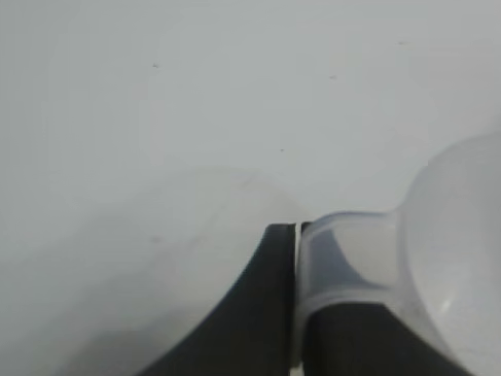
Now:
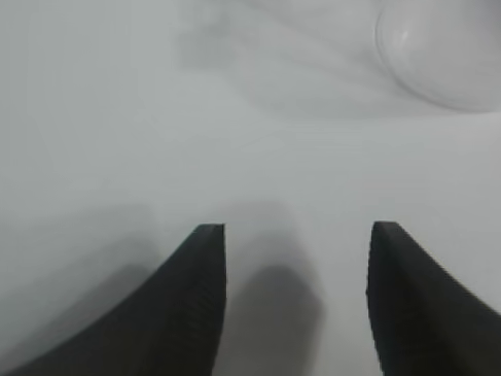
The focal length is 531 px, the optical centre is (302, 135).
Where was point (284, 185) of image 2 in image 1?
out of view
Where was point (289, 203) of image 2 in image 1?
out of view
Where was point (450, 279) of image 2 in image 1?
on the gripper
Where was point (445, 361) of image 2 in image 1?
on the gripper
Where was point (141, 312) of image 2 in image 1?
on the gripper
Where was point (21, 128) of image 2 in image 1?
out of view
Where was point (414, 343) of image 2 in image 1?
on the gripper
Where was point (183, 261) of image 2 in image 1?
on the gripper
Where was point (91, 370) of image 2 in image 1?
on the gripper
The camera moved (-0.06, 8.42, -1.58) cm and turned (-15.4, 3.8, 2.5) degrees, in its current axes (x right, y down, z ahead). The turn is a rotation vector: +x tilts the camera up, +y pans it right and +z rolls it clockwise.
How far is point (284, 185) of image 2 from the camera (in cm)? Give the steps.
In image 1: out of view, so can't triangulate
Depth ~ 16.8 cm
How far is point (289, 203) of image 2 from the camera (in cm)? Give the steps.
In image 1: out of view, so can't triangulate
Depth ~ 16.5 cm
